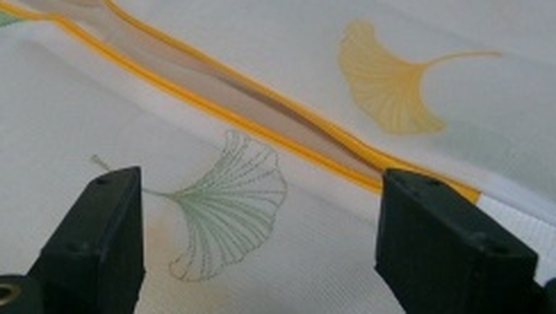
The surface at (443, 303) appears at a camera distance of 7.9 cm.
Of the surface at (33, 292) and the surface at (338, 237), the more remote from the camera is the surface at (338, 237).
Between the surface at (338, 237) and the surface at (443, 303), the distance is 6.7 cm.
